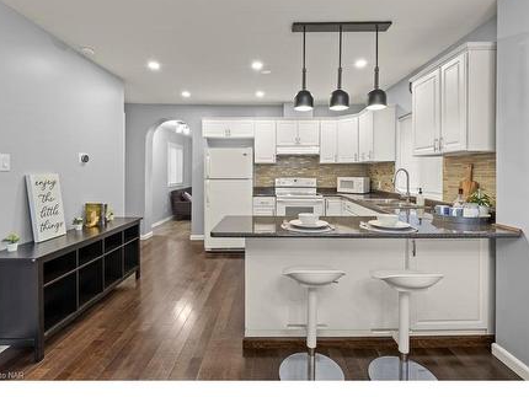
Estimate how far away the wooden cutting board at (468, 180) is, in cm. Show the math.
Edge pixels: (473, 164), (460, 197)
Actual span ≈ 33.1 cm
Apparent span = √((473 - 460)² + (197 - 164)²) = 35 px
Focal length ≈ 340 px
Distance from the camera = focal length × actual span / apparent span = 340 × 33.1 / 35 = 321.5 cm
